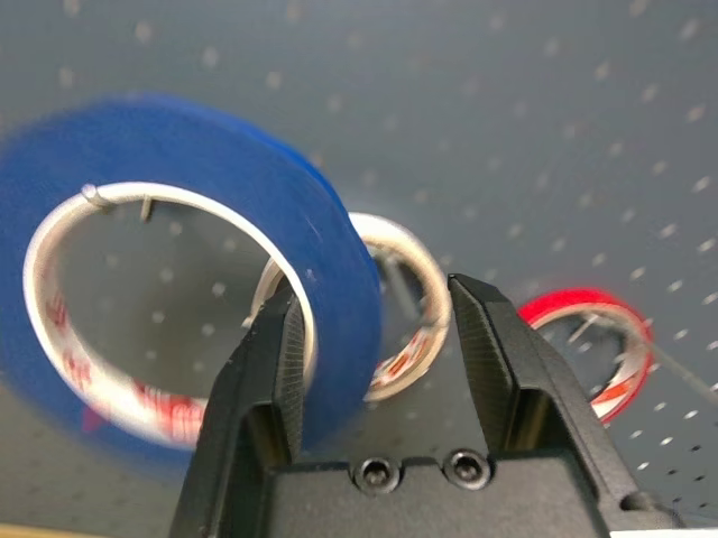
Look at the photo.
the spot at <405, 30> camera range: 6.9 inches
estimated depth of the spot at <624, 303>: 9.0 inches
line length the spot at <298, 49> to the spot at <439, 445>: 8.7 inches
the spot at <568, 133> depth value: 7.8 inches
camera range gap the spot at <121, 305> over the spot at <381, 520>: 5.5 inches
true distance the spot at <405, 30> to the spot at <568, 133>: 3.4 inches
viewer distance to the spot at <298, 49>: 6.7 inches
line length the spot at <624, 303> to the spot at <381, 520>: 8.5 inches
